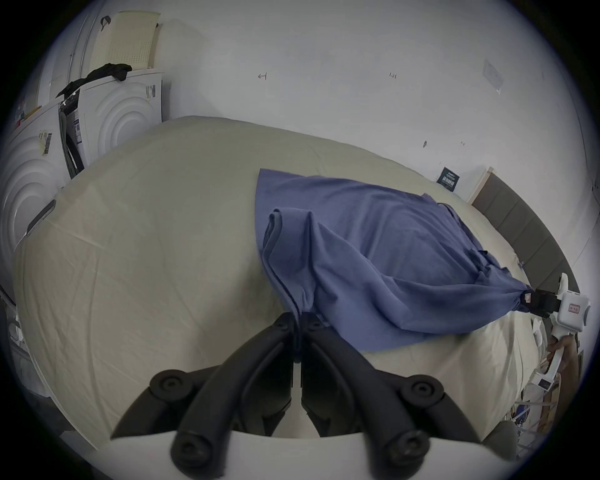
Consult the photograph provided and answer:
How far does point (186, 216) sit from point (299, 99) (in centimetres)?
86.8

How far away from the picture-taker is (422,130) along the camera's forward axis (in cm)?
72.5

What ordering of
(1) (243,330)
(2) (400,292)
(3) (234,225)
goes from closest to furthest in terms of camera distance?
(1) (243,330) < (2) (400,292) < (3) (234,225)

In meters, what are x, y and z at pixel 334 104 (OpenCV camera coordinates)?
(0.176, -0.700, 0.725)

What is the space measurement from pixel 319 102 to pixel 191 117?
70.6cm

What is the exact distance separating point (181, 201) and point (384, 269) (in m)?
0.331

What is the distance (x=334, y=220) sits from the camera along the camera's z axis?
270mm

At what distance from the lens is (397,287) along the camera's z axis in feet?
0.665

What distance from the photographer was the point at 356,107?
719mm

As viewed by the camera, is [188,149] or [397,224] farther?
[188,149]

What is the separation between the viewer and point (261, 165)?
38.1 centimetres

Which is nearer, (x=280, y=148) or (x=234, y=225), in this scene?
(x=234, y=225)

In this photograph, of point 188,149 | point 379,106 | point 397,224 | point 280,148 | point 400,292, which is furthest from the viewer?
point 379,106

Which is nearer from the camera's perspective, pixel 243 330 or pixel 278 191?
pixel 243 330

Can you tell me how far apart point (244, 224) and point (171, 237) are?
4.10 inches

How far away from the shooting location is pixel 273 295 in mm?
179

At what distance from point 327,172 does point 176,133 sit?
59.1 centimetres

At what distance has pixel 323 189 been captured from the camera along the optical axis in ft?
1.033

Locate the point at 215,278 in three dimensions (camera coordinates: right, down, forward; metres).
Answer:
(-0.092, 0.041, 0.175)

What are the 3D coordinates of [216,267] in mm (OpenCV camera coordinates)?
(-94, 31, 184)

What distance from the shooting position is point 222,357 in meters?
0.124

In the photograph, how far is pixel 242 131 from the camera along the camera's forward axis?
0.587 metres

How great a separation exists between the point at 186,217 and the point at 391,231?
0.327 m
